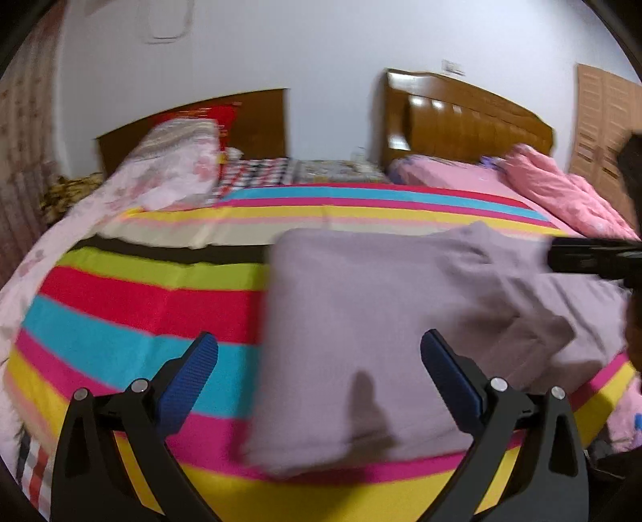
Q: Estimate the distance that separates pixel (367, 133) and pixel (178, 159). Answer in cm. Number only.
A: 114.7
Q: How far does pixel (179, 184) sit from pixel (431, 68), in cm? Number only.
A: 167.1
Q: Where in the image do you see a striped bedsheet, and how far from the camera (in cm)?
A: (133, 305), 21.0cm
Q: What is the direct line distance between pixel (513, 367) and the checked cloth at pixel (253, 173), in cm? Number only.
A: 131.5
